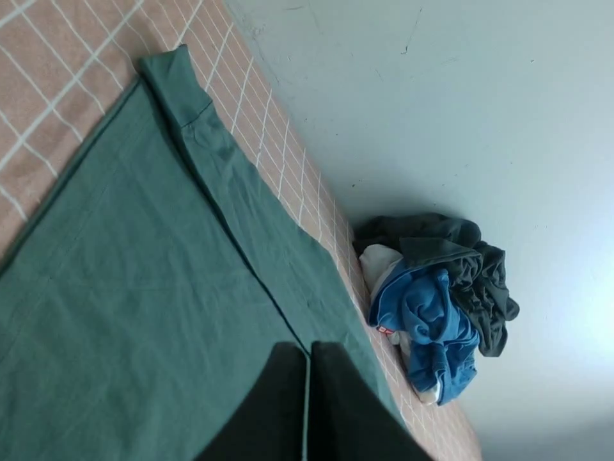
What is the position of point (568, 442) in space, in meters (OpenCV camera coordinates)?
(0.557, 0.451, 1.235)

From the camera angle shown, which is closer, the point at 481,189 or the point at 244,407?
the point at 244,407

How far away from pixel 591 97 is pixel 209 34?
50.4 cm

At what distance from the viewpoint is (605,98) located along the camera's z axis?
2.544ft

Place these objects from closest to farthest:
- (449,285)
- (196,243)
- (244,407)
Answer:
(244,407), (196,243), (449,285)

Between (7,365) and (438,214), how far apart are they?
735 mm

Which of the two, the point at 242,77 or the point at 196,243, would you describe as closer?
the point at 196,243

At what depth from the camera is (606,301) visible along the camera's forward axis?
3.255ft

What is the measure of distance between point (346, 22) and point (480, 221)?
373 millimetres

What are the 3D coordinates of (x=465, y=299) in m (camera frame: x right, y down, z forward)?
(0.230, 0.101, 0.840)

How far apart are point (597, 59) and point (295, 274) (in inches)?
19.29

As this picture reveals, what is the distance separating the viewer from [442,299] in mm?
795

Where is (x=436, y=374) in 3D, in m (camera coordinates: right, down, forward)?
(0.186, 0.208, 0.832)

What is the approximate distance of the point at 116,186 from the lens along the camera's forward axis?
0.356 meters

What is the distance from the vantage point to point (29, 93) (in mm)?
319

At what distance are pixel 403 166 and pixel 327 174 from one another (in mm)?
112

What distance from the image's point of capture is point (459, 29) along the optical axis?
0.732 m

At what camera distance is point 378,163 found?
85.0cm

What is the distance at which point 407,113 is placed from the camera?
80.2 centimetres

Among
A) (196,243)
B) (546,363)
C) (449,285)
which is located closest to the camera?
(196,243)

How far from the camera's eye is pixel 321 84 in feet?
2.560

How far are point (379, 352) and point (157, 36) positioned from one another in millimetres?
489

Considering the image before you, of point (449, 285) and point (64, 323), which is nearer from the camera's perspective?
point (64, 323)
